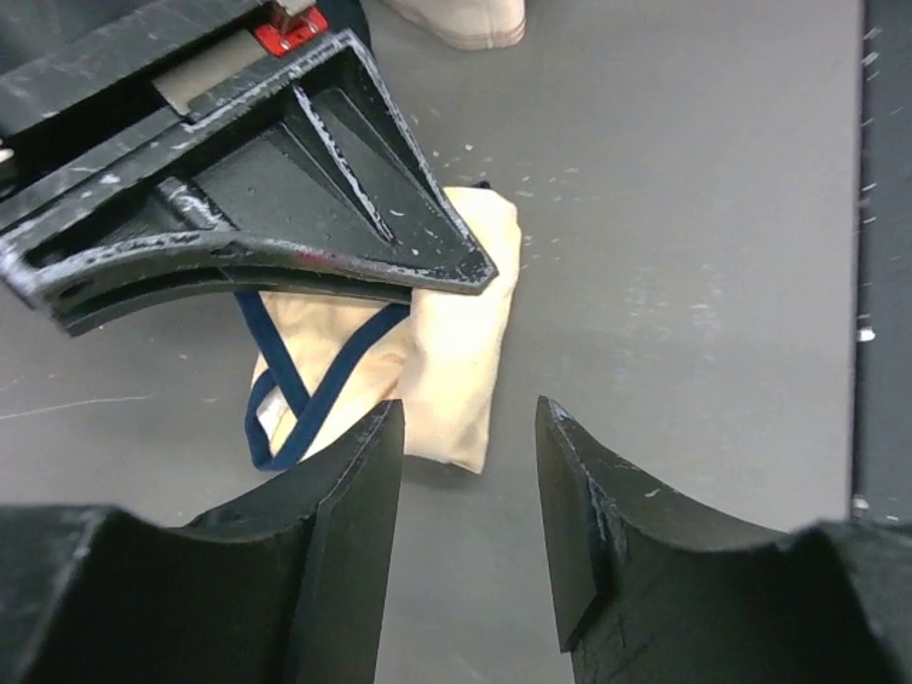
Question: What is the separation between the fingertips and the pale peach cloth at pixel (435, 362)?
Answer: About 0.029 m.

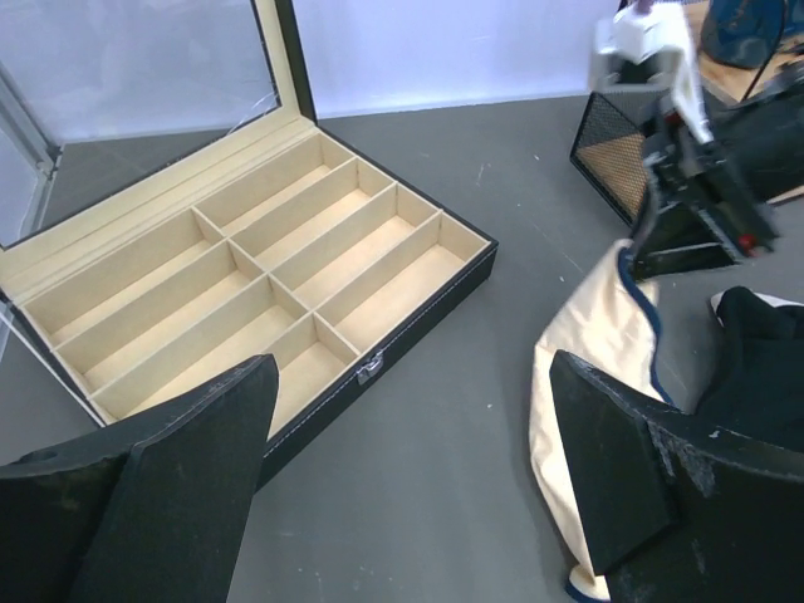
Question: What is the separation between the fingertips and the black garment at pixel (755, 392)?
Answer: About 0.374 m.

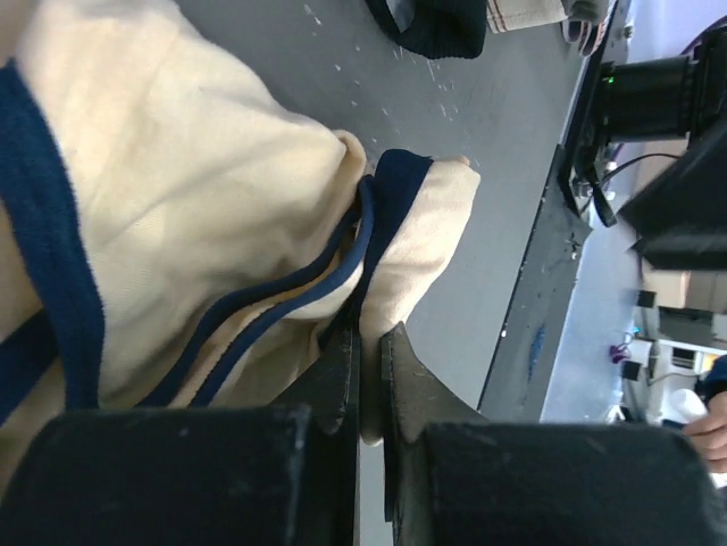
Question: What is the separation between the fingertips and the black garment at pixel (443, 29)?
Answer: About 0.109 m.

